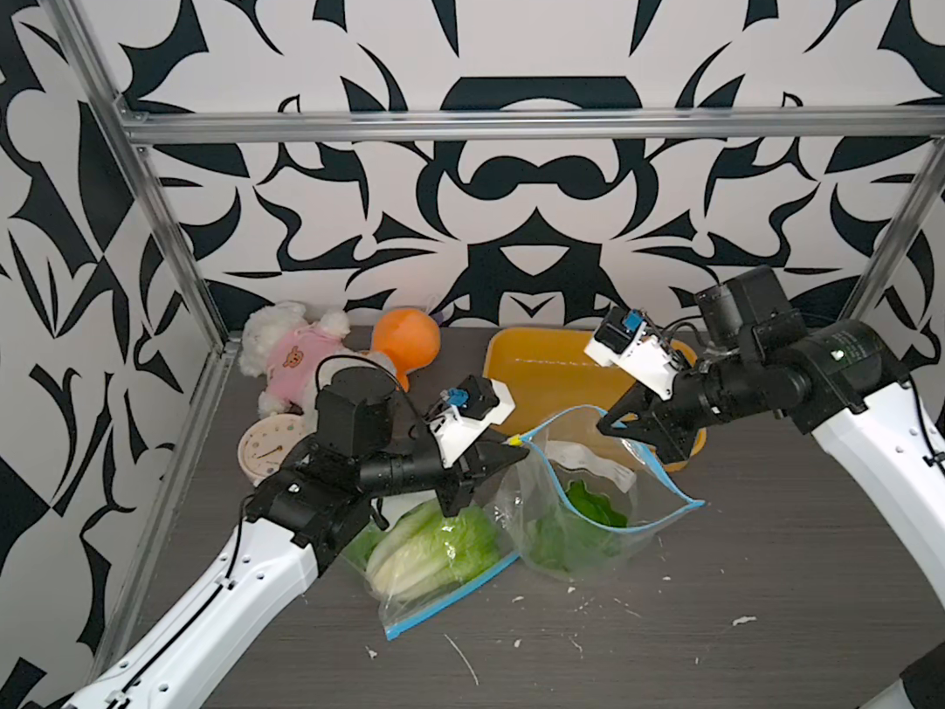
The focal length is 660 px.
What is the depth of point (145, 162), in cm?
98.7
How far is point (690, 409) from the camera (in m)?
0.604
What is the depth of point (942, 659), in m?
0.466
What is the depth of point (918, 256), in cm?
108.4
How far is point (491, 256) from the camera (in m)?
1.152
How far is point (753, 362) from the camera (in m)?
0.544
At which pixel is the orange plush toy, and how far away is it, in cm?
(409, 337), 112.2 cm
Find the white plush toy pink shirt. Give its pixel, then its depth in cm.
(286, 347), 108.6 cm
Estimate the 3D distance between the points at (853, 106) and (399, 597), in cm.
94.1
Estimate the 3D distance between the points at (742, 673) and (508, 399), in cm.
52.1
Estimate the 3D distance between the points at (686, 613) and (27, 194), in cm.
97.5
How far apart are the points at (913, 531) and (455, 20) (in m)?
0.790
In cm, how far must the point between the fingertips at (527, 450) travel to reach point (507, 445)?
3.4
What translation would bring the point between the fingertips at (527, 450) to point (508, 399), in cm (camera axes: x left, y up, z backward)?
2.0, 5.4, 8.9
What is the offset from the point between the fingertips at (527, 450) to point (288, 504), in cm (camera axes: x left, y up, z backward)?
20.0, -3.1, 16.2
